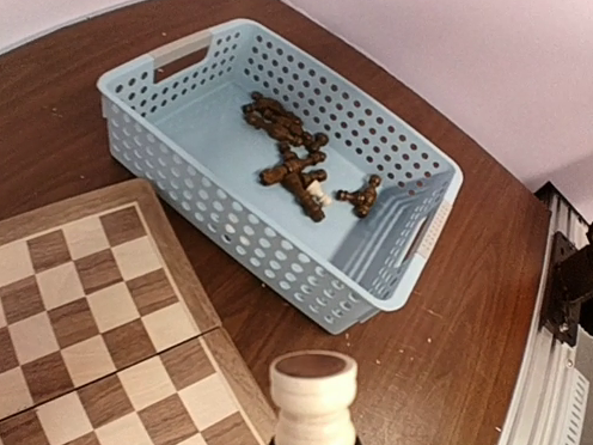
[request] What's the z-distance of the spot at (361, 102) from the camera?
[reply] Around 16.0 in.
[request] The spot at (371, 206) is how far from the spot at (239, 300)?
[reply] Around 7.1 in.
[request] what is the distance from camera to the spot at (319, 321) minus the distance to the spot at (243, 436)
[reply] Around 3.3 in.
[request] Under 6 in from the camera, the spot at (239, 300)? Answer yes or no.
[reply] No.
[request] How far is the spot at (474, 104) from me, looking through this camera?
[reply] Around 24.8 in.
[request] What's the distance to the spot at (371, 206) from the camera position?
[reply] Around 16.6 in.
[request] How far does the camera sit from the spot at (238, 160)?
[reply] Around 15.6 in.
